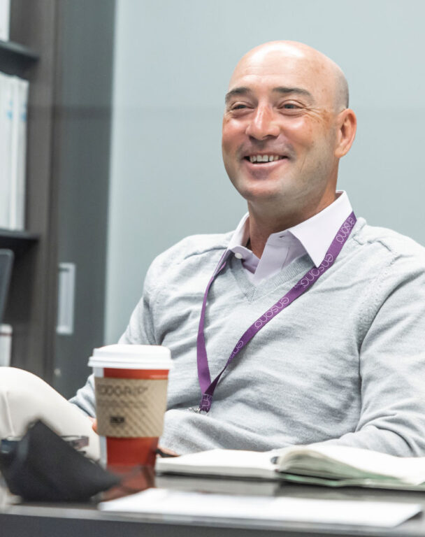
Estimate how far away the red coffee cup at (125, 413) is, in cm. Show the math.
Endpoints: (128, 344), (128, 468)
Real size ≈ 13.0 cm
Apparent size = 468 - 344 = 124 px
Focal length ≈ 2040 px
Depth = focal length × real size / apparent size = 2040 × 13.0 / 124 = 213.9 cm
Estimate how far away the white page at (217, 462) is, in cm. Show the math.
Endpoints: (156, 460), (275, 466)
Real size ≈ 11.9 cm
Apparent size = √((275 - 156)² + (466 - 460)²) = 119 px
Depth = focal length × real size / apparent size = 2040 × 11.9 / 119 = 204.0 cm
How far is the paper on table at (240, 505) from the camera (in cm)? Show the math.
Endpoints: (100, 503), (408, 519)
Real size ≈ 24.1 cm
Apparent size = √((408 - 100)² + (519 - 503)²) = 308 px
Depth = focal length × real size / apparent size = 2040 × 24.1 / 308 = 159.6 cm
